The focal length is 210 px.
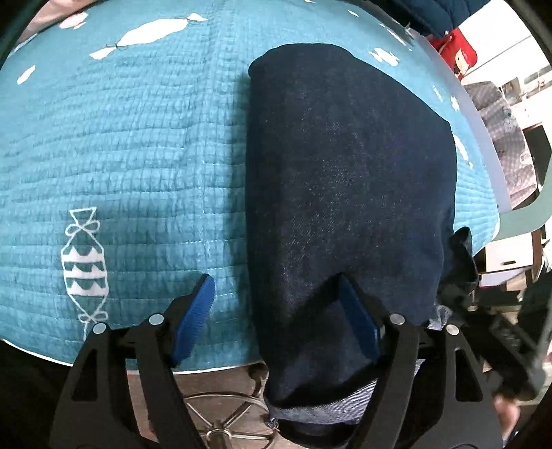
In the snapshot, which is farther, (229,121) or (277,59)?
(229,121)

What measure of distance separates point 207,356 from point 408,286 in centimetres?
15.9

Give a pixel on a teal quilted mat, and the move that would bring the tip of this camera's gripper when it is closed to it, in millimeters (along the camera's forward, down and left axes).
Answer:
[138, 155], offset (-4, -84, 101)

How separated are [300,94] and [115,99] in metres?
0.161

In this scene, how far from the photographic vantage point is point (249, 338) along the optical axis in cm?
12.9

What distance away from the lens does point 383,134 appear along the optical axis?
0.486 ft

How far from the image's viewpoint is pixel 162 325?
6.7 cm

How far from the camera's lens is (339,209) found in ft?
0.418

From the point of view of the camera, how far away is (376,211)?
0.451 feet

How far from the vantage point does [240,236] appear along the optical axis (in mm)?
142

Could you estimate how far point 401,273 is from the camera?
140 mm

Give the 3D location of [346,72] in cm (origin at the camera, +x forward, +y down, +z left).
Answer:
(14.1, -12.8, -6.0)

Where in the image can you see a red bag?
[455,52]

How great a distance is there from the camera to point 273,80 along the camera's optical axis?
0.412 feet

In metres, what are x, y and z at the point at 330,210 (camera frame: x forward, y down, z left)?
(0.125, -0.008, -0.033)

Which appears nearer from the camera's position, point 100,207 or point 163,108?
point 100,207

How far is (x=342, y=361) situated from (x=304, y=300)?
56mm

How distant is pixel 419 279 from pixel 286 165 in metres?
0.145

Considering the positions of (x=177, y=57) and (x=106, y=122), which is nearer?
(x=106, y=122)
